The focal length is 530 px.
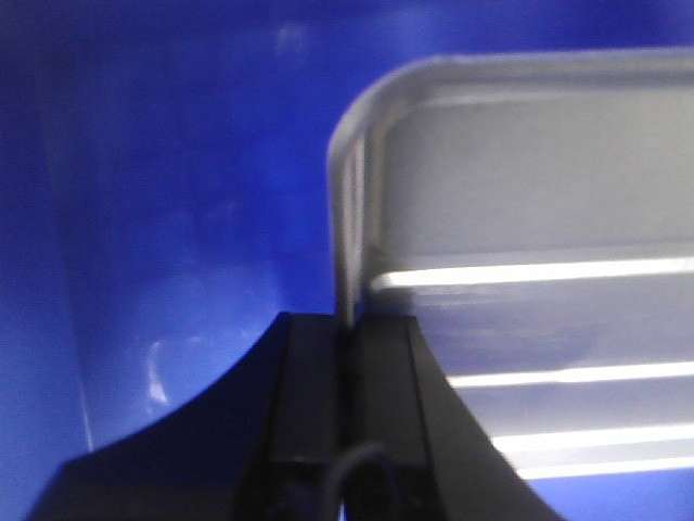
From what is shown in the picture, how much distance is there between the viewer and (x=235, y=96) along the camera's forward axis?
0.249 m

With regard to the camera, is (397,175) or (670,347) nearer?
(397,175)

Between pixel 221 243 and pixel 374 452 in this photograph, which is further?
pixel 221 243

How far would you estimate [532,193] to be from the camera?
12.0 cm

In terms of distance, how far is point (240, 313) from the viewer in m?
0.255

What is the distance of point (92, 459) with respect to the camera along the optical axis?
6.1 centimetres

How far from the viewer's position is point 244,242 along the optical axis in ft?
0.829

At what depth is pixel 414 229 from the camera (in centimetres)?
12.2

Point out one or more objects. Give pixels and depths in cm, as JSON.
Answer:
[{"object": "silver tray", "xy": [542, 216], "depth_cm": 12.4}]

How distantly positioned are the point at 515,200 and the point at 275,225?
146mm

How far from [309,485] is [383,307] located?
5.7 cm

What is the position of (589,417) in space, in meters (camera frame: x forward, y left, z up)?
(0.158, -0.075, -0.053)

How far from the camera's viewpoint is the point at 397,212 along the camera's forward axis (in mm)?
120

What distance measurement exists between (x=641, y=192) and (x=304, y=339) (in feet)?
0.272

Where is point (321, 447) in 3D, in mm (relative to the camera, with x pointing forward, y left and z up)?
(77, 2, -30)

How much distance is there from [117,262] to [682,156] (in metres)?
0.225

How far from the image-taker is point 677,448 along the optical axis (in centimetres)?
16.3
